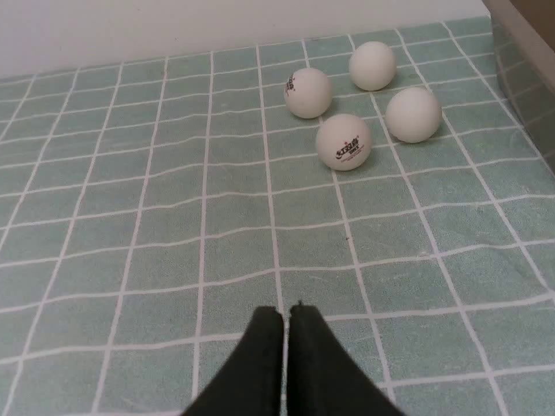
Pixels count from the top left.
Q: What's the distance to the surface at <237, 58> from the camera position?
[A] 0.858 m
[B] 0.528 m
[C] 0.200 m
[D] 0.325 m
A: B
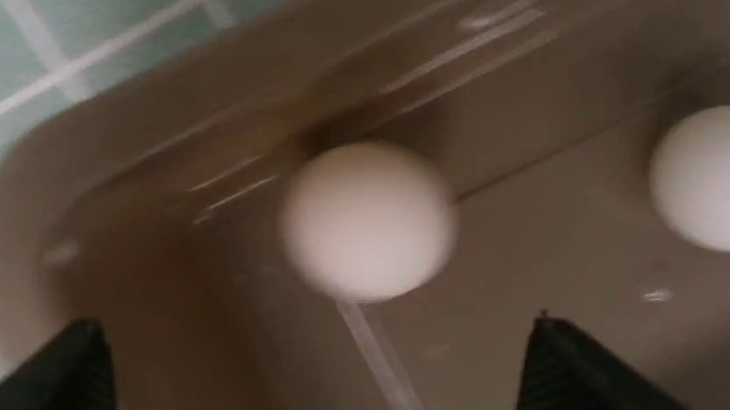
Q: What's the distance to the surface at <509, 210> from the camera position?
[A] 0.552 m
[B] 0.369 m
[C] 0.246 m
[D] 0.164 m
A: C
